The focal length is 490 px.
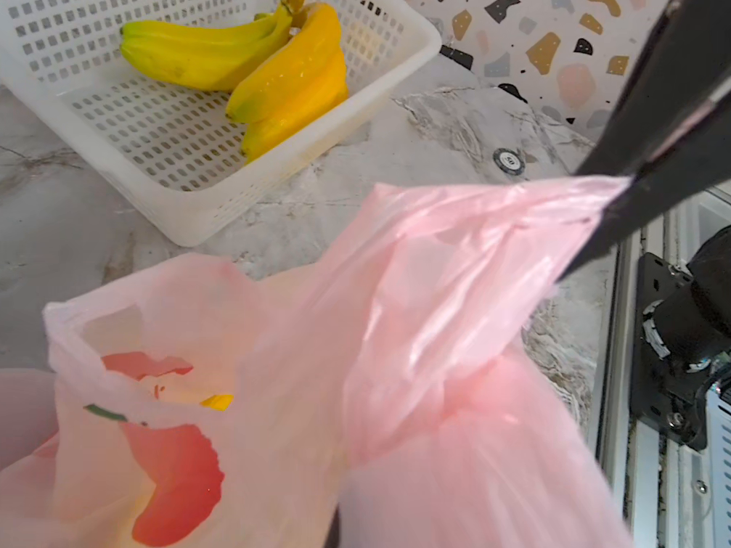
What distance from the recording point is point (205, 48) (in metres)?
0.46

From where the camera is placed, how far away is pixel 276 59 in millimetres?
392

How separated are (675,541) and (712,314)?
0.570 ft

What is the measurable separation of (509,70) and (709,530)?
56.1 cm

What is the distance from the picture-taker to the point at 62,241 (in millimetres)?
371

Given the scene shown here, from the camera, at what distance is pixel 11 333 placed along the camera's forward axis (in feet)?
1.08

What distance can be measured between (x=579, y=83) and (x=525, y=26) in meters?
0.11

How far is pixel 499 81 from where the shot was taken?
2.341 feet

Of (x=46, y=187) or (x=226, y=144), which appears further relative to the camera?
(x=226, y=144)

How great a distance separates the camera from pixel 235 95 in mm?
379

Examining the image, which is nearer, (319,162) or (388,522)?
(388,522)

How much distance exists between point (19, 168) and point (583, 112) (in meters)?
0.69

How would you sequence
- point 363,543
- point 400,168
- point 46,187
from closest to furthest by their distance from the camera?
point 363,543 → point 46,187 → point 400,168

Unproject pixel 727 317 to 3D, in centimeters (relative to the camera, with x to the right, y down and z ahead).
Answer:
(30.1, 3.2, 40.3)

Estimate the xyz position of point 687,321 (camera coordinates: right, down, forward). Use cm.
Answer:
(29.2, 3.9, 44.0)

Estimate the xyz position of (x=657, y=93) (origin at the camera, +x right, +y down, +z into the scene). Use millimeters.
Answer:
(54, -31, 86)

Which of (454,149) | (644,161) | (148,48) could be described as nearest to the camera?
(644,161)

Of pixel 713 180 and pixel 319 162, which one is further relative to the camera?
pixel 319 162

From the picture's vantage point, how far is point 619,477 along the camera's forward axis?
40.5 centimetres

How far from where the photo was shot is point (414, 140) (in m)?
0.54

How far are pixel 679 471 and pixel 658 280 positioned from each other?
180 millimetres

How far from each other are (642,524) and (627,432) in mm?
66

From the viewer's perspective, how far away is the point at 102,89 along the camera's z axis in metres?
0.45
